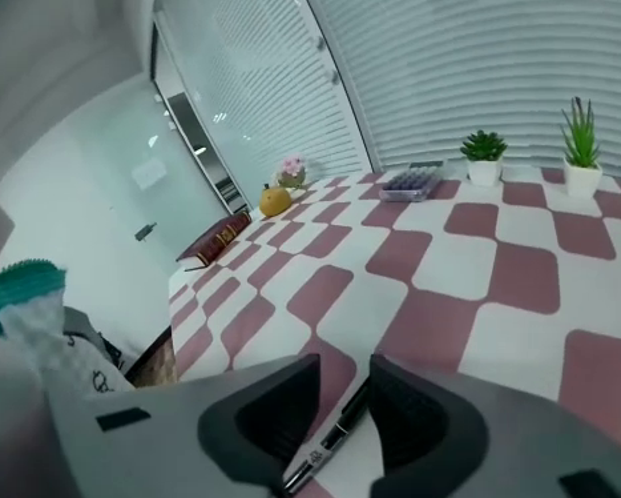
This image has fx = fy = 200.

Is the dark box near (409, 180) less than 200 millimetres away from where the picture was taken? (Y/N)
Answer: N
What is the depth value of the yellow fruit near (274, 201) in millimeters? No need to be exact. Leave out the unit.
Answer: 555
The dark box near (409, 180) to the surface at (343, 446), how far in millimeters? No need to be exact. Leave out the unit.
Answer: 358
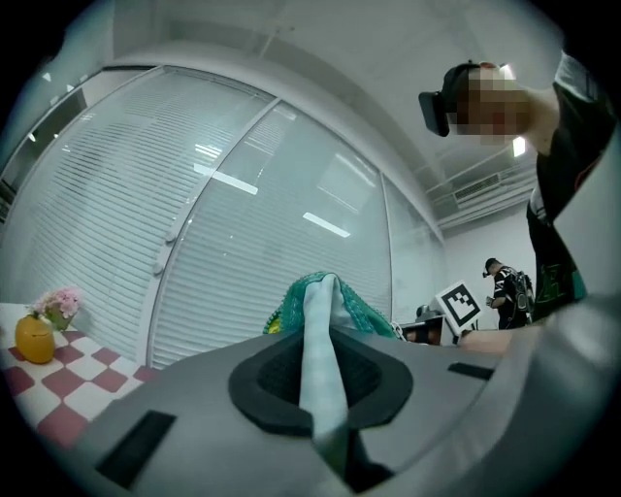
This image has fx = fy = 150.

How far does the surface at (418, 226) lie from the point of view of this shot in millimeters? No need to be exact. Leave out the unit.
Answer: 1475
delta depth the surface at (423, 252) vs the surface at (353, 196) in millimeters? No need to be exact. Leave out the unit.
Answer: 492
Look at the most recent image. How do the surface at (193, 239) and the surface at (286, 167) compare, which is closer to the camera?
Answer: surface at (193, 239)
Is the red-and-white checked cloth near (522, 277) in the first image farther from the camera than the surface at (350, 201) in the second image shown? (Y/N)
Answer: N
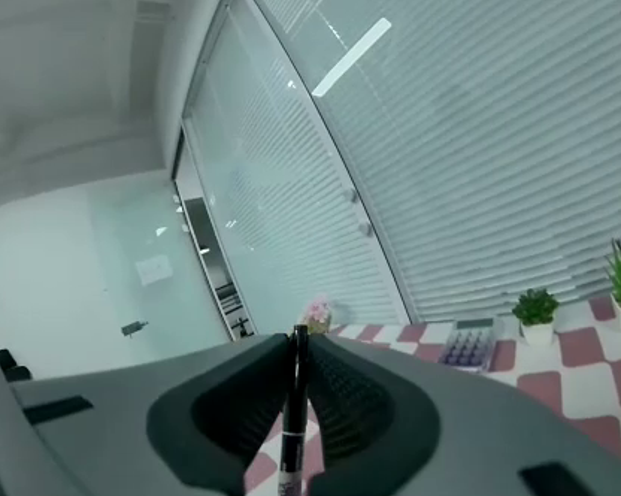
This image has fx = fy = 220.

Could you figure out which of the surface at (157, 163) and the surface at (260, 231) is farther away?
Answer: surface at (157, 163)
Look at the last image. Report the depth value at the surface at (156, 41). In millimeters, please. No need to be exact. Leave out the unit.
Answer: 1345
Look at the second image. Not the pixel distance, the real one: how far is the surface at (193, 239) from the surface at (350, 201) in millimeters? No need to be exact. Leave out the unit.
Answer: 819
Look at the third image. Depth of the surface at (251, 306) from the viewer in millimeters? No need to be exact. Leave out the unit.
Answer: 1301
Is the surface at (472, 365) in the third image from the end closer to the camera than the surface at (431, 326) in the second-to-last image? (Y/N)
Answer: Y
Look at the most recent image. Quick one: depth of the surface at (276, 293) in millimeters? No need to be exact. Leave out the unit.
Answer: 1039
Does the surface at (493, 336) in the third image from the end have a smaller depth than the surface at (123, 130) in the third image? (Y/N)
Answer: Y
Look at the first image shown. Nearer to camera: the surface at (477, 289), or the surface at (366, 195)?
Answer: surface at (477, 289)
